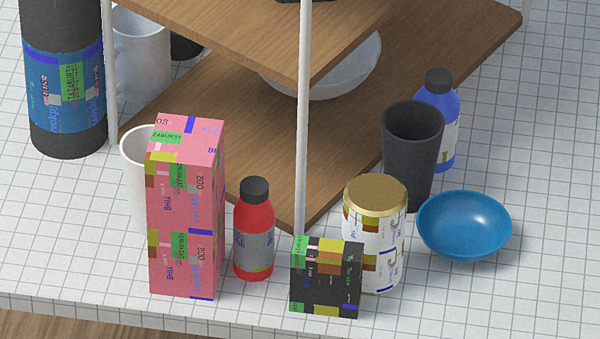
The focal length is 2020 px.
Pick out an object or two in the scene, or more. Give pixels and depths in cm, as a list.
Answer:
- mug (140, 56): 229.7 cm
- cup (412, 147): 213.8 cm

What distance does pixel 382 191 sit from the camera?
2066 millimetres

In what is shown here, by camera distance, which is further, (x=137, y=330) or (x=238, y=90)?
(x=137, y=330)

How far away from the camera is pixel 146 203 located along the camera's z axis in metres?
2.030

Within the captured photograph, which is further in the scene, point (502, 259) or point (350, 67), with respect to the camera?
point (350, 67)

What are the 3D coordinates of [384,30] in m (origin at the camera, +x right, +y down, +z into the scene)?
(0.102, -0.168, 2.430)

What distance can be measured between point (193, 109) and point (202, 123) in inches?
11.34

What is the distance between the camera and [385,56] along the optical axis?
2394 millimetres

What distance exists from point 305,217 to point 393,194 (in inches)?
6.20

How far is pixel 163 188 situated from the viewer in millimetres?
2012

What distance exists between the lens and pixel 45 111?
87.60 inches

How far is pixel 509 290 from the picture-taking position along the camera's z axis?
2.136 meters

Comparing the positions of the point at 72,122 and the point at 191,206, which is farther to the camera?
the point at 72,122

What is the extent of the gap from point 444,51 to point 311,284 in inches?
17.60

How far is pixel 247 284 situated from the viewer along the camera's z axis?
213.3 cm

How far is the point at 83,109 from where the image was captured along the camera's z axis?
222.6cm

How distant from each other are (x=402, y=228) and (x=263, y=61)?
22.3cm

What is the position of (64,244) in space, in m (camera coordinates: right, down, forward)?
(-0.253, 0.080, 2.172)
